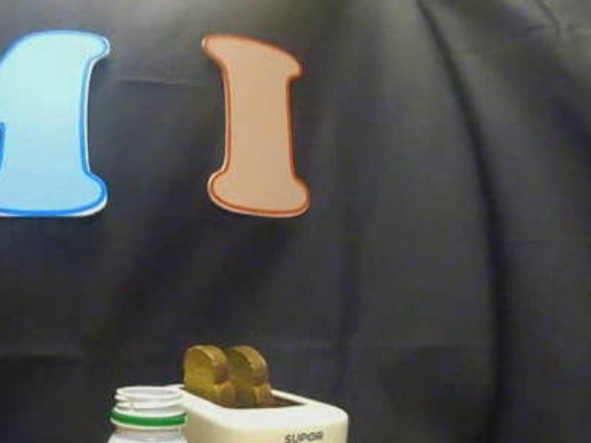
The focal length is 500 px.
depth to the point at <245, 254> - 59 centimetres.
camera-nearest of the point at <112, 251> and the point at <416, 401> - The point at <112, 251>.
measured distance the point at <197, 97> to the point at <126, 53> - 12 centimetres.
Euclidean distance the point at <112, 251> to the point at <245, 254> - 16 centimetres.
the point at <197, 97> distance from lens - 62 centimetres.
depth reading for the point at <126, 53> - 59 centimetres.
